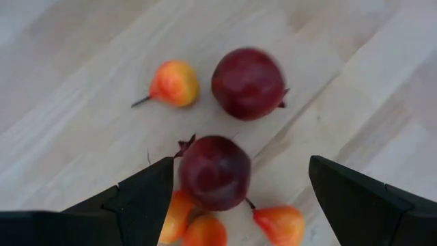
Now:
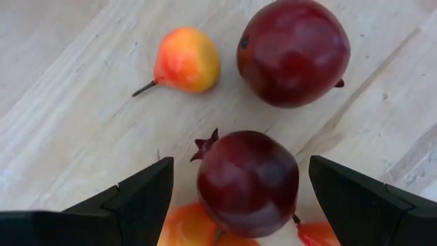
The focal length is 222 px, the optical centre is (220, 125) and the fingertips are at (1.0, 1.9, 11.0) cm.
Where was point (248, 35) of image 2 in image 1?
[219, 70]
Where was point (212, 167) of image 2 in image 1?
[189, 161]
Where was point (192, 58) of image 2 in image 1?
[179, 82]
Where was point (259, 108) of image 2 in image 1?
[227, 120]
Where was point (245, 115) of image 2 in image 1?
[217, 125]
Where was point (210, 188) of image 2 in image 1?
[188, 175]
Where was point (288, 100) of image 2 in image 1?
[245, 115]
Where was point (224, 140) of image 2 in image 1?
[198, 141]
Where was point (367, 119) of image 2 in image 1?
[306, 132]
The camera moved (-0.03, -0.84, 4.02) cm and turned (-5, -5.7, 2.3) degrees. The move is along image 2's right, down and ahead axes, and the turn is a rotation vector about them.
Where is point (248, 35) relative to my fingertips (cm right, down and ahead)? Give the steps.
Same point in image 1: (219, 70)
Lens distortion: small
With the camera's turn undone = (219, 70) rotated by (5, 5.7, -2.3) degrees = (239, 48)
Shift in y = 48 - 35 = 13 px
Pixels from centre = 48 - 125 = -77 px
Depth = (focal length * move down - pixels from centre * move ahead) / shift = (222 * (-0.84) - (-77) * 4.02) / 13 = (-186.48 - (-309.54)) / 13 = 123.06 / 13 = 9.5 cm
Right of the camera = (x - centre x) * depth / focal length = (248 - 220) * 9.5 / 222 = 1.2 cm
Down from the camera = (y - centre y) * depth / focal length = (35 - 125) * 9.5 / 222 = -3.9 cm
Offset = (right, down, depth) - fingertips = (1.2, -3.9, 9.5) - (1.0, 1.9, 11.0) = (0.2, -5.8, -1.5) cm
Between the fingers? no
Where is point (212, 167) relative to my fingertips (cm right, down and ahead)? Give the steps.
Same point in image 1: (189, 161)
Lens distortion: small
With the camera's turn undone = (189, 161) rotated by (5, 5.7, -2.3) degrees = (213, 142)
Shift in y = 142 - 167 = -25 px
Pixels from centre = 142 - 125 = 17 px
Depth = (focal length * move down - pixels from centre * move ahead) / shift = (222 * (-0.84) - 17 * 4.02) / (-25) = (-186.48 - 68.34) / (-25) = -254.82 / (-25) = 10.2 cm
Right of the camera = (x - centre x) * depth / focal length = (212 - 220) * 10.2 / 222 = -0.4 cm
Down from the camera = (y - centre y) * depth / focal length = (167 - 125) * 10.2 / 222 = 1.9 cm
Offset = (right, down, depth) - fingertips = (-0.4, 1.9, 10.2) - (1.0, 1.9, 11.0) = (-1.4, 0.0, -0.8) cm
Between the fingers? yes
